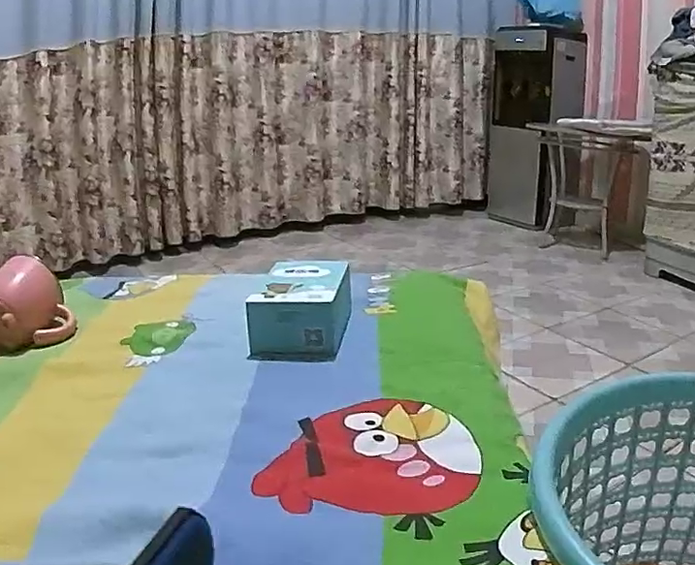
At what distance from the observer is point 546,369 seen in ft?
4.765

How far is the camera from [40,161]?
2212 mm

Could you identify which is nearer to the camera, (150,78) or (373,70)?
(150,78)

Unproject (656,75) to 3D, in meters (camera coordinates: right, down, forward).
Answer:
(1.132, -0.819, 1.953)

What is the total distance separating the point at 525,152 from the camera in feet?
9.334

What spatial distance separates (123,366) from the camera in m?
0.466

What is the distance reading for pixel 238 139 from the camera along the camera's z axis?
2.634 metres

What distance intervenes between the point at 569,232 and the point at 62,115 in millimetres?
2345

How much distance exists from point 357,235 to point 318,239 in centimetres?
18.2

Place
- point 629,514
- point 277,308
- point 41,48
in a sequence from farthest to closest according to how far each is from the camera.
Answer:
point 41,48, point 277,308, point 629,514

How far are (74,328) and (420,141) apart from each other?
105.57 inches

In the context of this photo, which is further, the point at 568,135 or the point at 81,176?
the point at 568,135

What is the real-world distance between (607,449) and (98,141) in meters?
2.401

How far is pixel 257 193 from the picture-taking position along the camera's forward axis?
2764mm

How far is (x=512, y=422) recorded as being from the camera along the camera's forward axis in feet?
1.205

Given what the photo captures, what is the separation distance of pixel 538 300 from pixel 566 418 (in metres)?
1.667

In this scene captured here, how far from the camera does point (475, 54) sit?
2.995 meters

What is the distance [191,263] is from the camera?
2489 millimetres

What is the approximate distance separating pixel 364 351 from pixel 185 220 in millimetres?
2292

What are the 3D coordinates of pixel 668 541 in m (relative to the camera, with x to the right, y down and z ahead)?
(0.246, 0.202, 0.386)

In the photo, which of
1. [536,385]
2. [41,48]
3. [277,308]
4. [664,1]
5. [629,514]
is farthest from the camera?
[664,1]

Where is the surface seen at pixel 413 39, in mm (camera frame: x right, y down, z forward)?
(294, -1237, 2847)

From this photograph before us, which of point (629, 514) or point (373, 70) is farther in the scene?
point (373, 70)
